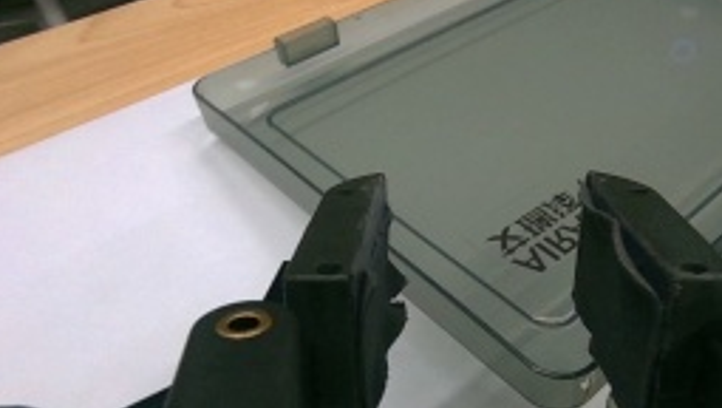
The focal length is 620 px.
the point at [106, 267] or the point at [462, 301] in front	point at [462, 301]
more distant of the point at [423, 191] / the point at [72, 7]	point at [72, 7]
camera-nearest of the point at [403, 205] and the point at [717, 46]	point at [403, 205]
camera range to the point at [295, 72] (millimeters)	200
